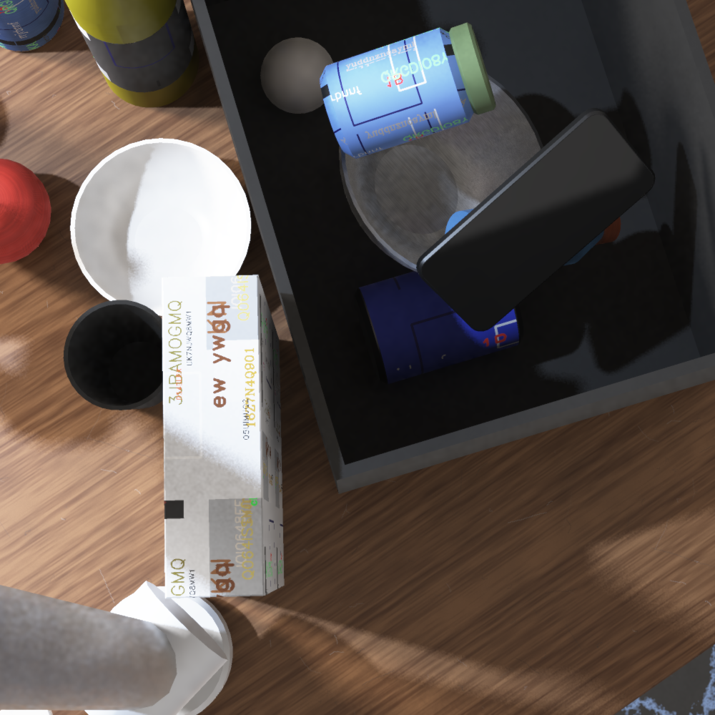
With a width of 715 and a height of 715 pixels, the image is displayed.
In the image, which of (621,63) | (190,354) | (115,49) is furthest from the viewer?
(621,63)

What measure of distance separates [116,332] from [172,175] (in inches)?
5.23

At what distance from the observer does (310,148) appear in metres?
1.182

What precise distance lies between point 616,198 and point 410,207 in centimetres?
16.9

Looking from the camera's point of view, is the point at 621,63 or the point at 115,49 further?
the point at 621,63

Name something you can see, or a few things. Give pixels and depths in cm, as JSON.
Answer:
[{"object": "can", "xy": [422, 329], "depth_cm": 109.1}, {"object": "cup", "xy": [116, 356], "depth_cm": 115.9}]

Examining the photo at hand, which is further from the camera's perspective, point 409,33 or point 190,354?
point 409,33

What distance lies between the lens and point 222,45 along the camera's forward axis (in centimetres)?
119.1

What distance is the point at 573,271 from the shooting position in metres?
1.171

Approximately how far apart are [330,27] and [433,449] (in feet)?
1.350

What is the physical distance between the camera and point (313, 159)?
1.180 m

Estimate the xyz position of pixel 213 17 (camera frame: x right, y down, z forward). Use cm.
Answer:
(-11.2, -26.5, 119.4)

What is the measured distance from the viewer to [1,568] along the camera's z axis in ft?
3.749

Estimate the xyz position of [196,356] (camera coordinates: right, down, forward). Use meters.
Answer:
(-0.093, -0.001, 0.887)

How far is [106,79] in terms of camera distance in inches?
45.51

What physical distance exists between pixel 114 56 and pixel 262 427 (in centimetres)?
32.7

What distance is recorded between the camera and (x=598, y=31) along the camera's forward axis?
1.174m

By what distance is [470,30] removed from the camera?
98.6 cm
